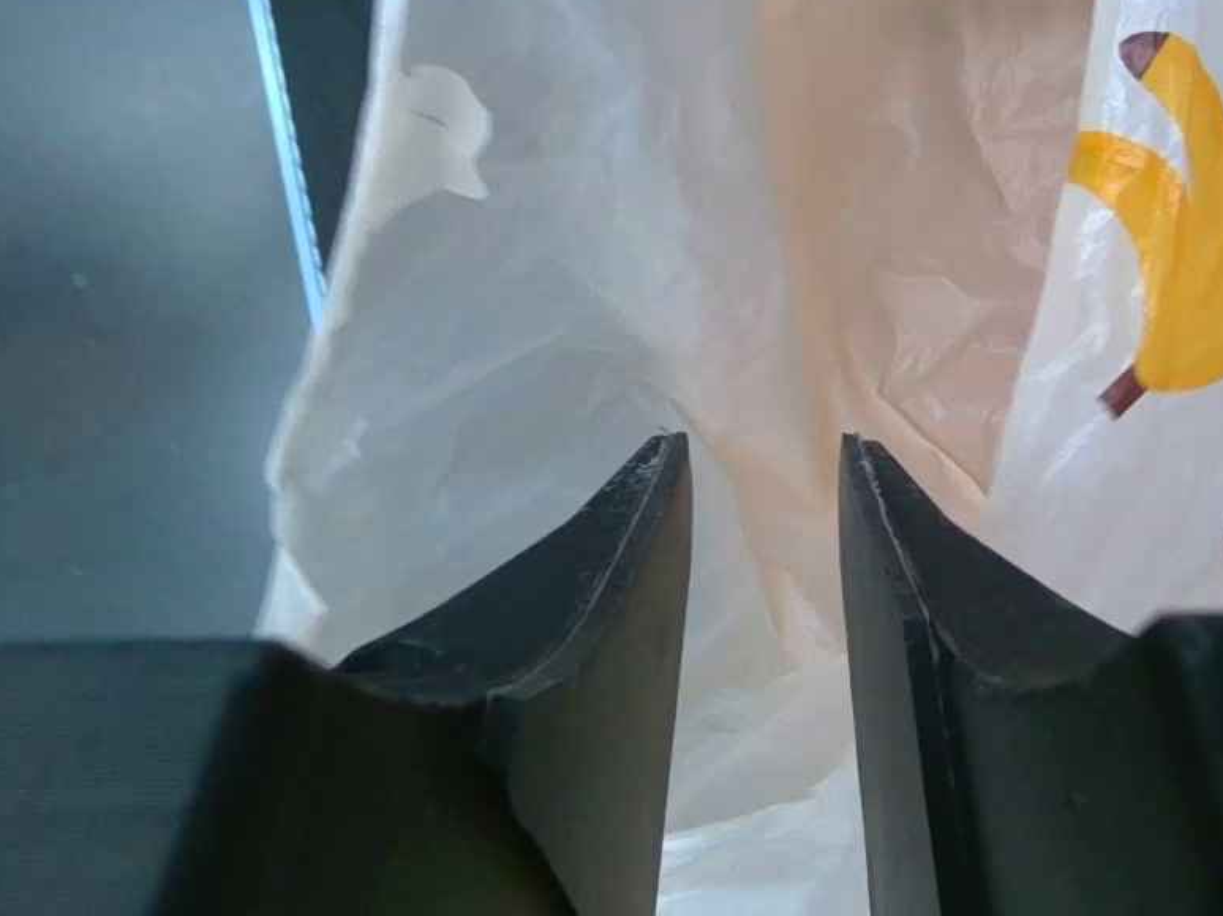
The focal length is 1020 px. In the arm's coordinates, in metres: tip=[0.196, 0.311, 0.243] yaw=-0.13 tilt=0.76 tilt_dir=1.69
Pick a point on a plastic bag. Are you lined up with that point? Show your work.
Plastic bag: at (1181, 294)
Where the gripper would land, going straight down: (917, 301)
Offset right in the picture ≈ 0.061 m
Offset up in the picture ≈ 0.022 m
Picture right, in the arm's axes = (cos(yaw), sin(yaw)) = (cos(-0.13), sin(-0.13)) = (0.992, -0.130)
Picture up, in the arm's axes = (-sin(yaw), cos(yaw)) = (0.130, 0.992)
Move = offset right * picture right + offset up * picture up = 0.061 * (0.992, -0.130) + 0.022 * (0.130, 0.992) = (0.063, 0.014) m
Goal = tip + move = (0.196, 0.311) + (0.063, 0.014) = (0.259, 0.325) m
Length of the move = sqrt(0.063^2 + 0.014^2) = 0.065 m
Lined up (within 0.02 m)? 0.065 >= 0.02, so no
